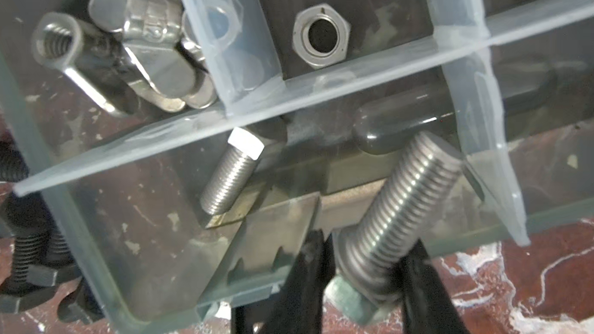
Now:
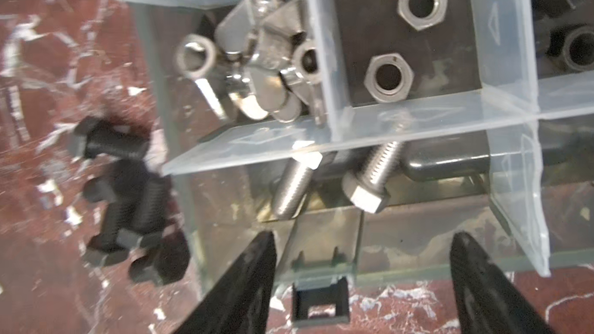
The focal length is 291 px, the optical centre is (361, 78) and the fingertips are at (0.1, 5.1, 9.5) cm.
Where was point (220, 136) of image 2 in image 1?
[123, 137]
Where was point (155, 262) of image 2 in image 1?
[79, 297]
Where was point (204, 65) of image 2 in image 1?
[70, 49]
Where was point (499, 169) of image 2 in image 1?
[465, 126]
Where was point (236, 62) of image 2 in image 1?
[123, 43]
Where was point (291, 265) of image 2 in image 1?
[227, 277]
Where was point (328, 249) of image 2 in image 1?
[272, 251]
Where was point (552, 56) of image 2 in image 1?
out of view
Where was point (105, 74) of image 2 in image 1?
out of view
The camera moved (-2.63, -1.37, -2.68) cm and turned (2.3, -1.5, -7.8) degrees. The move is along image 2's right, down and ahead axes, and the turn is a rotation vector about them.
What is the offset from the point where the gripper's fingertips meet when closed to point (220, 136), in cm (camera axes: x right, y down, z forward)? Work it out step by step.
Match in image 1: (123, 137)
Lens distortion: small
Without the rotation = (123, 137) rotated by (-2.3, 1.5, 7.8) degrees = (127, 116)
Parallax in x = 127 − 220 = -93 px
Pixels from centre = 127 − 361 = -234 px
Depth = (focal length × move right − pixels from centre × move ahead) / parallax = (291 × (-2.63) − (-234) × (-2.68)) / (-93) = (-765.33 − 627.12) / (-93) = -1392.45 / (-93) = 15.0 cm
Right of the camera ≈ -7.2 cm
Down from the camera ≈ 2.8 cm
Offset = (right, down, depth) − fingertips = (-7.2, 2.8, 15.0) − (0.1, 5.1, 9.5) = (-7.3, -2.3, 5.5) cm
Between the fingers? no
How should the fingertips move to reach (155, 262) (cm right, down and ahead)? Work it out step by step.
Match in image 1: (79, 297)
Lens distortion: small
Without the rotation = (79, 297) rotated by (-2.3, 1.5, 7.8) degrees = (58, 269)
Parallax in x = 58 − 155 = -97 px
Pixels from centre = 58 − 361 = -303 px
Depth = (focal length × move right − pixels from centre × move ahead) / parallax = (291 × (-2.63) − (-303) × (-2.68)) / (-97) = (-765.33 − 812.04) / (-97) = -1577.37 / (-97) = 16.3 cm
Right of the camera ≈ -11.6 cm
Down from the camera ≈ 9.7 cm
Offset = (right, down, depth) − fingertips = (-11.6, 9.7, 16.3) − (0.1, 5.1, 9.5) = (-11.7, 4.6, 6.8) cm
Between the fingers? no
